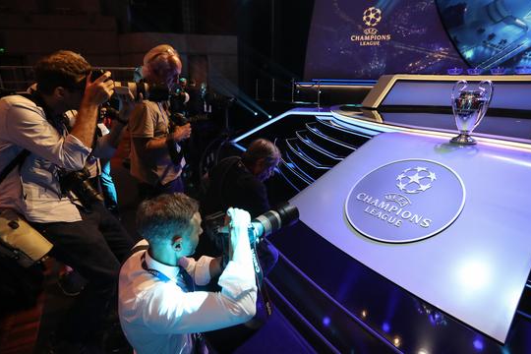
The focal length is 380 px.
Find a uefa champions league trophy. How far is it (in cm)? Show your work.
Location: (469, 108)
Edge pixels: (460, 144), (482, 81)
Apparent span = sqrt((482 - 460)^2 + (144 - 81)^2) = 67 px
Real span: about 66.6 cm
Distance = focal length * real span / apparent span = 380 * 66.6 / 67 = 377.7 cm
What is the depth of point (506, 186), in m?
3.08
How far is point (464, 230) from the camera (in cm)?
299.2
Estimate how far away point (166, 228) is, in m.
3.13
